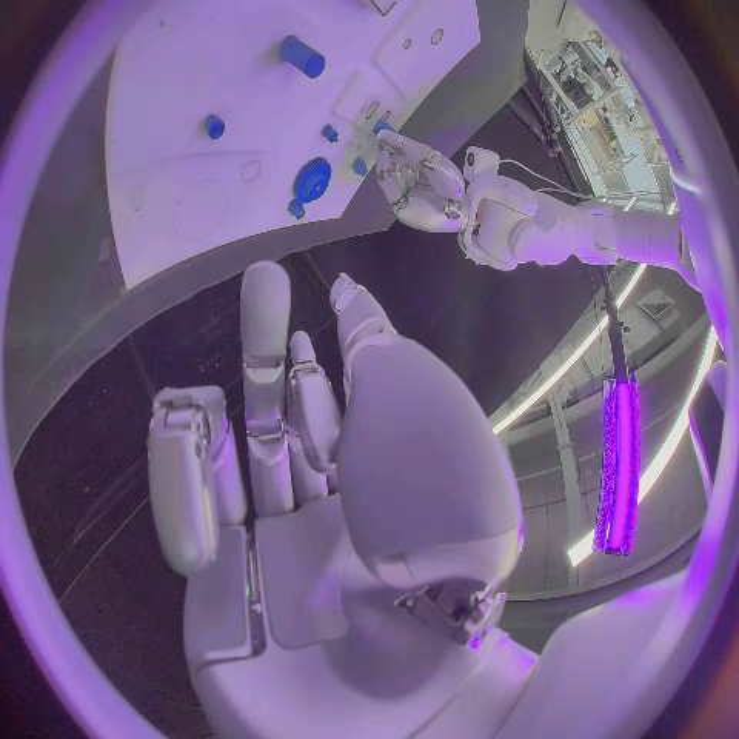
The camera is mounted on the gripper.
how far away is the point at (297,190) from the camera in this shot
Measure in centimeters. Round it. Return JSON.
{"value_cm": 23}
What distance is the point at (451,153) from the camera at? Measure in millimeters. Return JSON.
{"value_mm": 489}
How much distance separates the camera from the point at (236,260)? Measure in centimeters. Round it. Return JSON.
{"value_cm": 27}
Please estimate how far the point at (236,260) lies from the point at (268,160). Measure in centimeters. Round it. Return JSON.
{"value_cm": 14}
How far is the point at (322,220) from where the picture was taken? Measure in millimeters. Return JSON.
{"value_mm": 377}
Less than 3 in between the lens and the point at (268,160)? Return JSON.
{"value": false}
